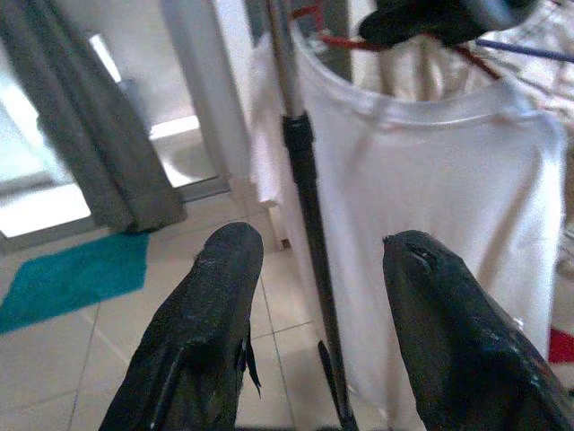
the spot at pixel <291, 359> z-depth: 95 cm
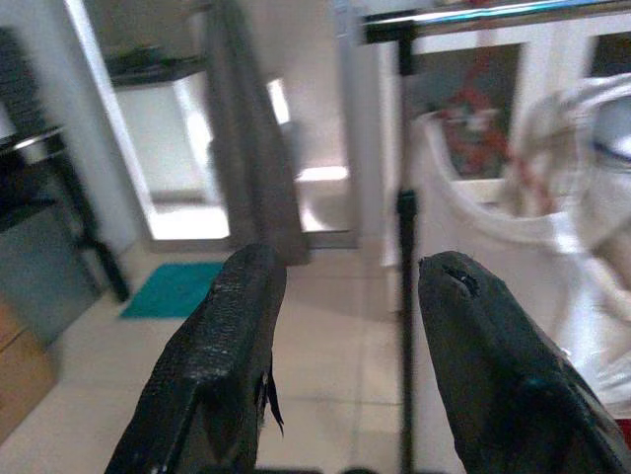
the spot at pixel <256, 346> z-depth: 7 cm
